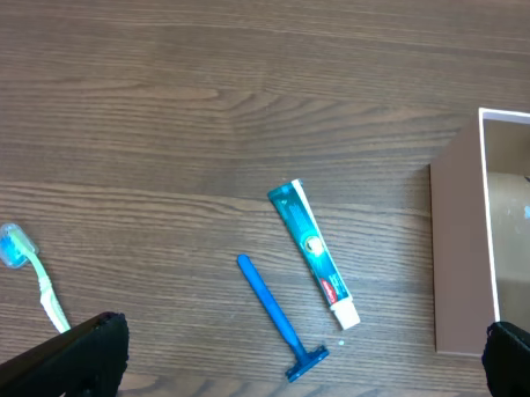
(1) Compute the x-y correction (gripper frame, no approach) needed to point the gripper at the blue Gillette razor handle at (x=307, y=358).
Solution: right: 0.1 inches; down: 7.0 inches
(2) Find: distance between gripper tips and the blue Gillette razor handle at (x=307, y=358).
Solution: 9.2 inches
